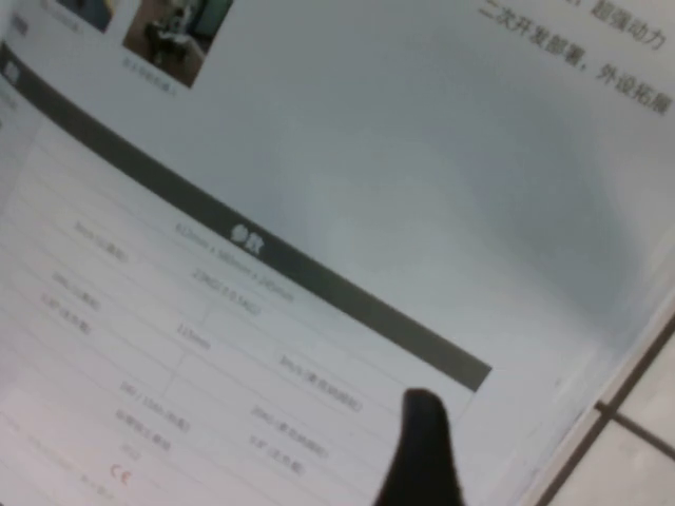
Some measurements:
Tell me the distance from the camera to the point at x=454, y=220. I need it in cm. Reply in plain English.
The range from the camera to the point at x=454, y=220 is 16.3 centimeters.
The point at x=158, y=161 — depth (cm)? Reply in plain English.
The distance from the camera to the point at x=158, y=161 comes out to 18.8 centimeters.
How far away from the viewer does the point at x=359, y=201 sit (cm)? Reply in plain English.
The distance from the camera to the point at x=359, y=201 comes out to 17.0 centimeters.
What's the camera depth reading for the point at x=332, y=234 (cm)? Reply in plain English.
The depth at the point at x=332, y=234 is 17.3 centimeters.
Estimate depth: the point at x=250, y=47. I need it in cm. Reply in plain English.
The point at x=250, y=47 lies at roughly 17.7 centimeters from the camera.
